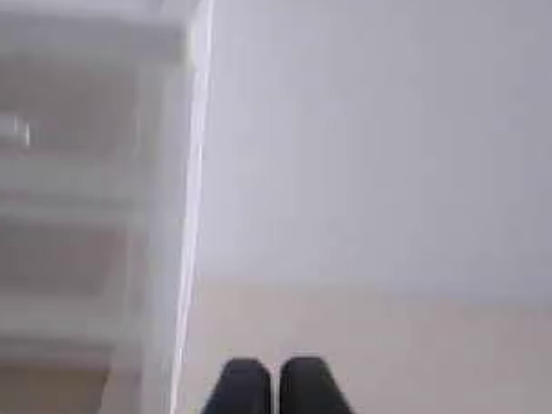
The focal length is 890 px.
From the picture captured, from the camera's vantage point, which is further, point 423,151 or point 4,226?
point 423,151

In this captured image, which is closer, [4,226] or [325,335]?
[4,226]

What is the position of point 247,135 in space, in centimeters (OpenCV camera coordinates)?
(-2.1, -5.4, 66.6)

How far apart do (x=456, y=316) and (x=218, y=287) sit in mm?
185

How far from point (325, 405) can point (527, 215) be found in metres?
0.618

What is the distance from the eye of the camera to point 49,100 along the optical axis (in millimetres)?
442

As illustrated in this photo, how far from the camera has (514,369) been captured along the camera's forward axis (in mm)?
617

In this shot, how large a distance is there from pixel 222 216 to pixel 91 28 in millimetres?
313

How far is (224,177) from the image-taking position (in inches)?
26.74

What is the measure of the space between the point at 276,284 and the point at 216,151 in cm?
11.9

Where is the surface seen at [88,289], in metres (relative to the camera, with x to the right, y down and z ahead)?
(-0.100, 0.044, 0.480)

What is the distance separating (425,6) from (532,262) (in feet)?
0.735

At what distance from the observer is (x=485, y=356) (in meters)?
0.630

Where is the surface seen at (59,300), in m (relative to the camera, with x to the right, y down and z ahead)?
(-0.115, 0.050, 0.479)

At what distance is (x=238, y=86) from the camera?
2.138 feet

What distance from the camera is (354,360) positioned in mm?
610

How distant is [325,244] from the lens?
70.0 centimetres

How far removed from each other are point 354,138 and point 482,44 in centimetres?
11.4

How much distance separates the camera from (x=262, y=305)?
2.218 ft

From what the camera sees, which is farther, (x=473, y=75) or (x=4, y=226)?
(x=473, y=75)

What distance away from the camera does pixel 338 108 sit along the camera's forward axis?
0.657 meters
